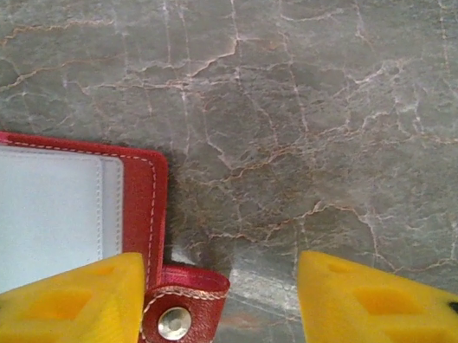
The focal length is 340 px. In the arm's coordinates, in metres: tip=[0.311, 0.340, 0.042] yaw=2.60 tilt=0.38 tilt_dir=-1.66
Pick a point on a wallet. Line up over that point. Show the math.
Wallet: pixel (35, 208)
Spot straight below the gripper: (231, 235)
Gap right in the image ≈ -0.062 m
Gap up in the image ≈ 0.010 m
Image right, in the arm's axes = (cos(yaw), sin(yaw)) = (cos(2.60), sin(2.60)) = (-0.857, 0.516)
Image up, in the arm's axes = (-sin(yaw), cos(yaw)) = (-0.516, -0.857)
Move = gap right · image right + gap up · image up = -0.062 · (-0.857, 0.516) + 0.010 · (-0.516, -0.857) = (0.048, -0.041) m
Goal = tip + move = (0.311, 0.340) + (0.048, -0.041) = (0.359, 0.299) m
Distance to move = √(0.048² + (-0.041)²) = 0.063 m
Lined up before the move (within 0.02 m)? 0.063 ≥ 0.02, so no
